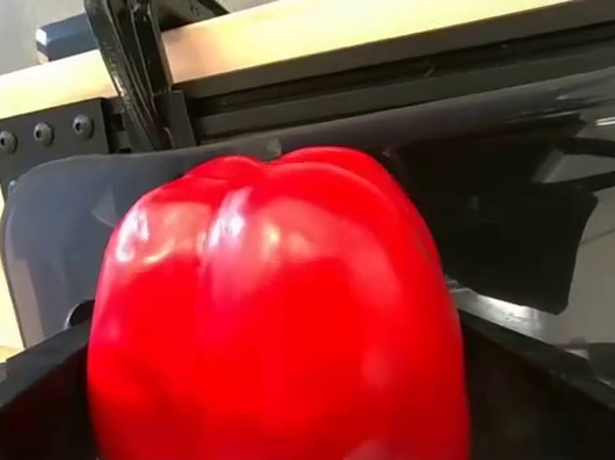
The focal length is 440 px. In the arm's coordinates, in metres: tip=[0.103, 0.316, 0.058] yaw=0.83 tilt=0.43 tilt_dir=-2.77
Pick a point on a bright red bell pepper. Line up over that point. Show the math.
Bright red bell pepper: pixel (272, 312)
Where the gripper would land: (283, 325)
Error right in the picture ~ 0.008 m, ignoring height (the point only appears left of the landing spot because of the viewpoint)
Error up in the picture ~ 0.014 m
Picture right, in the arm's axes = (cos(yaw), sin(yaw)) = (cos(0.83), sin(0.83)) = (0.675, 0.738)
Picture up, in the arm's axes = (-sin(yaw), cos(yaw)) = (-0.738, 0.675)
Move = error right * picture right + error up * picture up = 0.008 * (0.675, 0.738) + 0.014 * (-0.738, 0.675) = (-0.005, 0.015) m
Goal = tip + move = (0.103, 0.316) + (-0.005, 0.015) = (0.098, 0.331) m
Distance to move = sqrt((-0.005)**2 + 0.015**2) = 0.016 m
Already lined up (within 0.02 m)? 0.016 < 0.02, so yes
